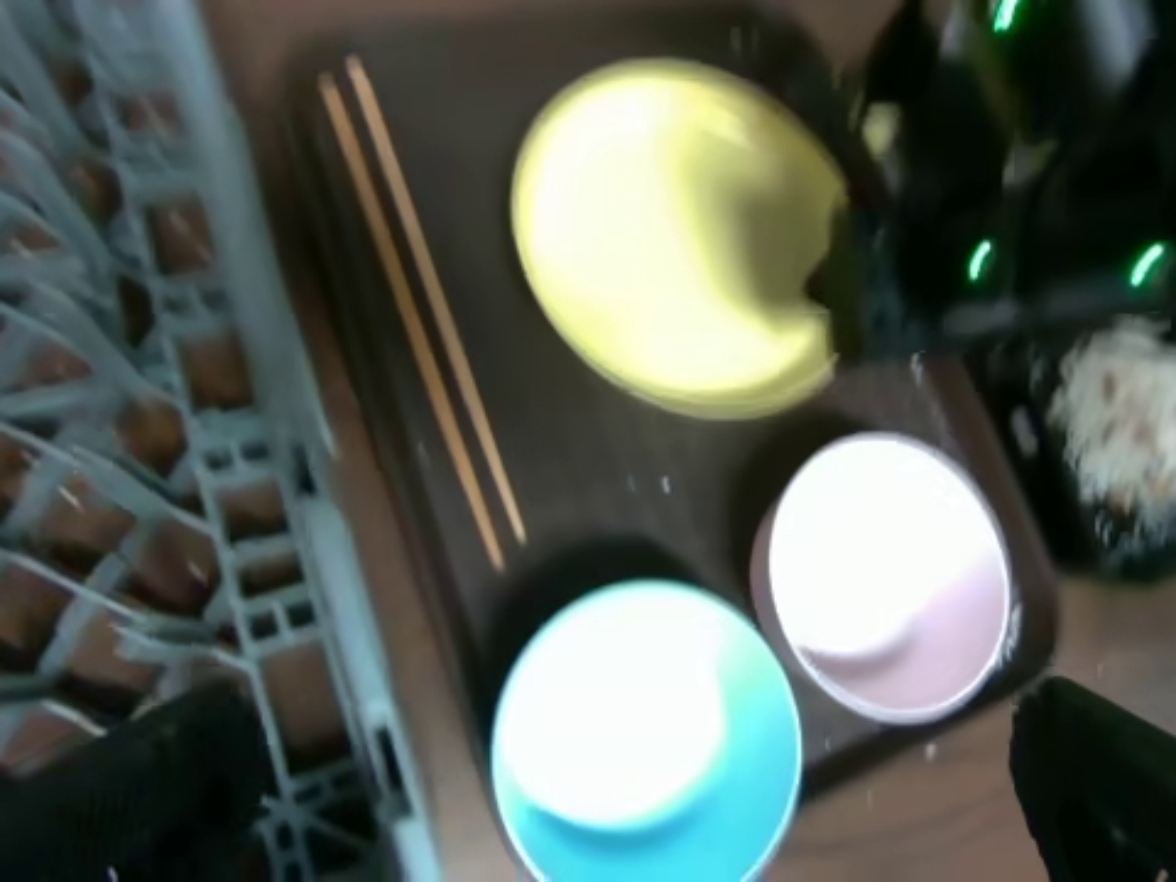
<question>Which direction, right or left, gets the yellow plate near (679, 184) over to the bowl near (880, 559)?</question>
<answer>right</answer>
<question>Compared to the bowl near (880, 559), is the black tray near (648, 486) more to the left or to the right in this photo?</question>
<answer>left</answer>
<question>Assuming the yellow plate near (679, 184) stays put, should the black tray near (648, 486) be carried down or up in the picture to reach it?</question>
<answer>up</answer>
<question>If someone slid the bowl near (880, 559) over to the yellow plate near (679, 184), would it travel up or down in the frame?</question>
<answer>up</answer>
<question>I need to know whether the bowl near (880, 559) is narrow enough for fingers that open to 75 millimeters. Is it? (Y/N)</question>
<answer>N</answer>
